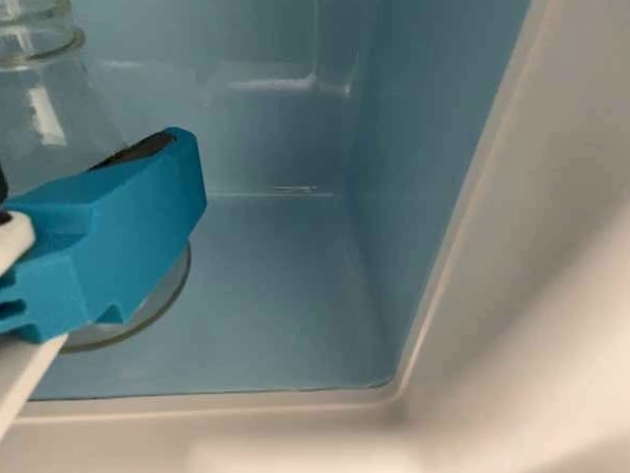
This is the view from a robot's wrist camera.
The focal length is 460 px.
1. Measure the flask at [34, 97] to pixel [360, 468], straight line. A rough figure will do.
About 153 mm.
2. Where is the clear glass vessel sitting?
It's on the floor of the blue-lined compartment, partly behind the gripper finger.
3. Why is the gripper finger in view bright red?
It isn't red, it's blue.
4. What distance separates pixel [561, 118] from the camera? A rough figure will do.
About 87 mm.
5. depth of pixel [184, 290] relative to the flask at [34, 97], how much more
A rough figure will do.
About 76 mm.
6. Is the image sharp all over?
No, it's somewhat soft overall, and the pale surface at the lower right is especially blurry.
